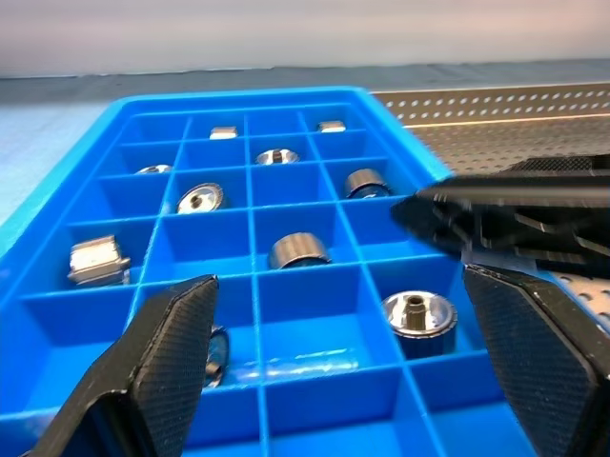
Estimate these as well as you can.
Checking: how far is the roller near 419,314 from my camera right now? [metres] 0.165 m.
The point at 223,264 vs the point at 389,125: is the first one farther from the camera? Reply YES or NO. NO.
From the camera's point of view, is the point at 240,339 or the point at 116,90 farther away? The point at 116,90.
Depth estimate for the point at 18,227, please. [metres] 0.173 m.
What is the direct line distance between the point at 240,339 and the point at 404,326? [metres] 0.078 m.
